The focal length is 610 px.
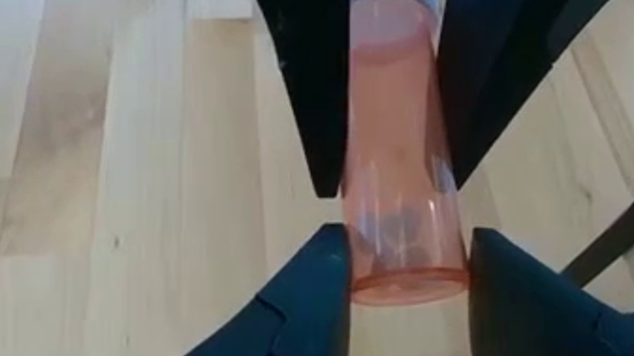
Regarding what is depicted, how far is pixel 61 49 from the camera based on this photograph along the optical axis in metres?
0.408

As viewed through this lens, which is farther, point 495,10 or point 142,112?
point 142,112

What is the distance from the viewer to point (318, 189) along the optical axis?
0.402 feet

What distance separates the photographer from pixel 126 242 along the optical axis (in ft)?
1.126

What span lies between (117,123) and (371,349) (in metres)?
0.203

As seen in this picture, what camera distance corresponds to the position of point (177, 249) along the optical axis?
1.126ft

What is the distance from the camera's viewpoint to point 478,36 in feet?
0.363

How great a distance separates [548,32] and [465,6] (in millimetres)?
22

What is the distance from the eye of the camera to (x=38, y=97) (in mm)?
388

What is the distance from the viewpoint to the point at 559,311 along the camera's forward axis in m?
0.071

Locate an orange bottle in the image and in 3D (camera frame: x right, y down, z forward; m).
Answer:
[392, 157], at (0.014, -0.004, 0.112)

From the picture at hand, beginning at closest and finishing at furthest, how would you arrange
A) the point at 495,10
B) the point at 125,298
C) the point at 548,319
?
the point at 548,319
the point at 495,10
the point at 125,298

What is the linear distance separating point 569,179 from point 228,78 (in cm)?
23.2

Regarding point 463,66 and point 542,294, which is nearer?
point 542,294

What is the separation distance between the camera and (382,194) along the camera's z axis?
4.31 inches

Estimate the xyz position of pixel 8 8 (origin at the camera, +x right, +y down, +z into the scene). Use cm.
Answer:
(-20.8, -11.5, 42.2)

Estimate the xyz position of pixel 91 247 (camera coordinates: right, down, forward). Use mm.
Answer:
(-121, 37, 341)

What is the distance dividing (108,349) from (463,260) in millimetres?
254
